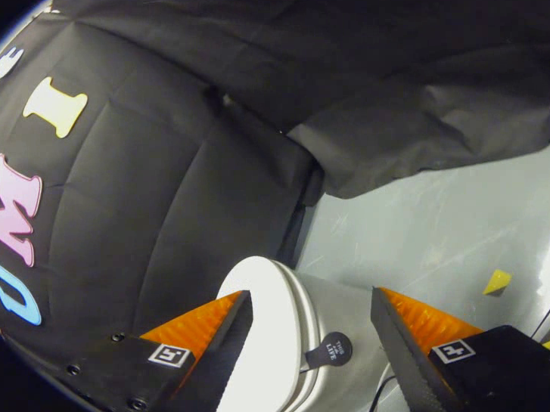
Query: how far away is the point at (x=475, y=60) from the camera in this shot
Roughly is fine. Don't use digits.
Result: thirty centimetres
Query: From where this photo was taken, how far away is the point at (x=377, y=86)? Roughly is fine. Don't use digits.
Result: fifty-two centimetres
Query: What depth would a depth sensor at the camera report for the yellow scrap at (x=496, y=282)? Roughly is fine. Don't use digits.
Result: twenty-eight centimetres
Query: Tell me if the point at (x=486, y=103) is beyond 20 centimetres from the camera. Write 1 for yes and 0 for no.
Result: 1
Query: What is the distance between the camera and the point at (x=300, y=44)? Roughly is fine. Don't use digits.
Result: forty-eight centimetres
Query: Between the point at (x=436, y=162) and the point at (x=138, y=142), which is further from where the shot was taken?
Result: the point at (x=138, y=142)
Query: The point at (x=150, y=79): less than 30 centimetres from camera? Write 1 for yes and 0 for no.
Result: 0
